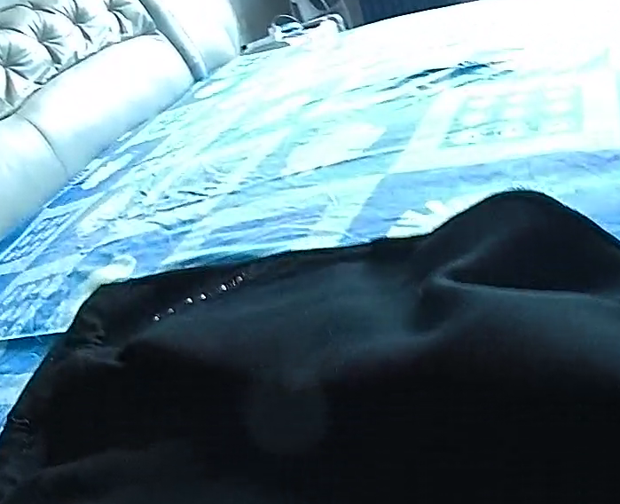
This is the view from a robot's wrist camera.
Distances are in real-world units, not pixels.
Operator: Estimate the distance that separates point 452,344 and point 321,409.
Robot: 7.1 cm.
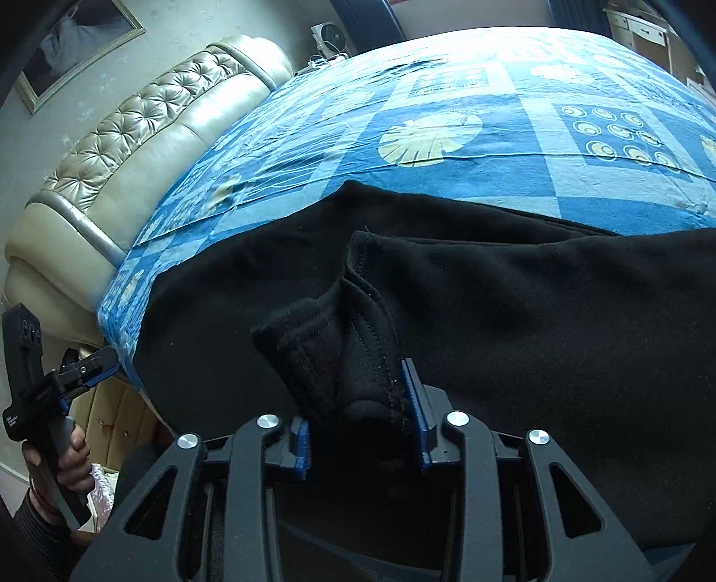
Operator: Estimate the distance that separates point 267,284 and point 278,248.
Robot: 3.4 cm.
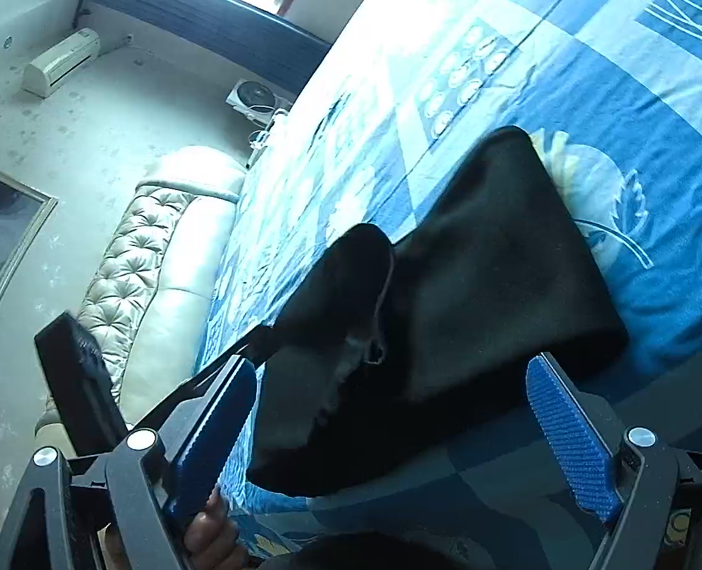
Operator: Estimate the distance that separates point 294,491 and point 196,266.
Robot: 143.9 cm.
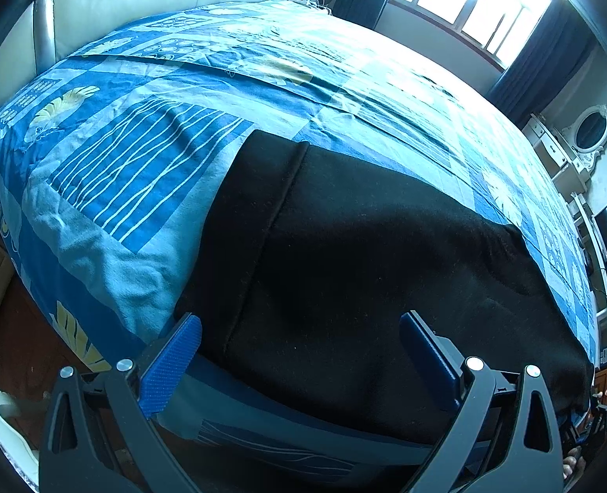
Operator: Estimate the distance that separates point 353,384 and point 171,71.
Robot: 40.3 cm.
